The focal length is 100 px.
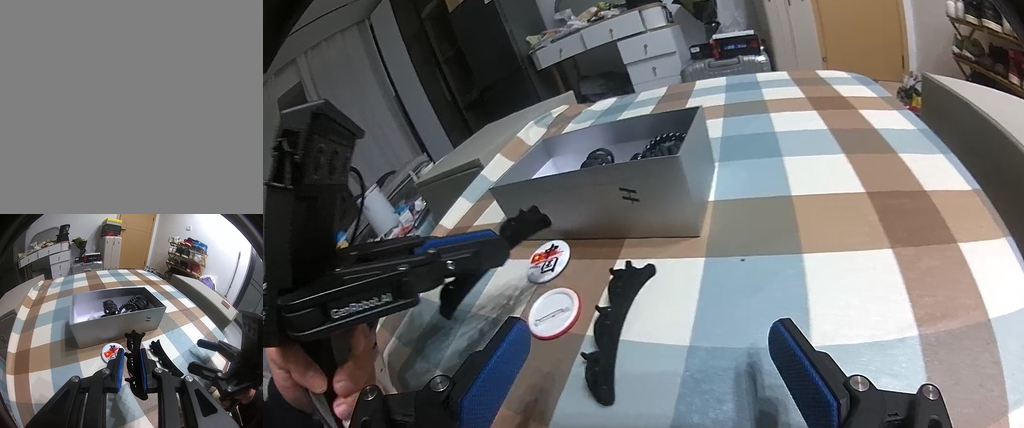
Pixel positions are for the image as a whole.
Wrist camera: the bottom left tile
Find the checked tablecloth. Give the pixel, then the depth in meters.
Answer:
[49, 354], 0.147 meters

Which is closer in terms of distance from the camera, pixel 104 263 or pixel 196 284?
pixel 196 284

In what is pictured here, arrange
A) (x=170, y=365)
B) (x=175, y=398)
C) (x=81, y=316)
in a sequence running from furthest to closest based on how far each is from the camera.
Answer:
(x=81, y=316) > (x=170, y=365) > (x=175, y=398)

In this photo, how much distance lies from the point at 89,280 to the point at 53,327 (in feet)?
0.946

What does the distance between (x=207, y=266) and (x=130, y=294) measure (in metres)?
1.611

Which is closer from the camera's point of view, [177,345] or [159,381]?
[159,381]

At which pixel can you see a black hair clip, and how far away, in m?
[135, 362], 0.111 m

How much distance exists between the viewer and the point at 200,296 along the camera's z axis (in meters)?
0.397

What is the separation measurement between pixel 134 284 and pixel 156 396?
1.317ft

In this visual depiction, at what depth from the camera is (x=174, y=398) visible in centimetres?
4.7

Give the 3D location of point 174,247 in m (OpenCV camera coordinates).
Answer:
(0.687, -1.278, 1.153)

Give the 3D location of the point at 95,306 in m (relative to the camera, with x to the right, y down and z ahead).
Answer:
(-0.089, -0.048, 0.231)

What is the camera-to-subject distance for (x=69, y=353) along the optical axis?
0.161 metres

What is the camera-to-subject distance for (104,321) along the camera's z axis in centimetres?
15.2

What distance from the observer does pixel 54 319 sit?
211 millimetres

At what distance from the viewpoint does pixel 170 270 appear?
154.9 centimetres

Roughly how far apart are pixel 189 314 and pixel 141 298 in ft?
0.643

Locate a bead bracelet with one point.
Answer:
(131, 304)

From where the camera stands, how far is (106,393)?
0.060 metres

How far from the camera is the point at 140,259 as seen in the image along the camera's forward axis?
207.4cm

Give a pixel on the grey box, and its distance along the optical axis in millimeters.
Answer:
(115, 324), 168 millimeters
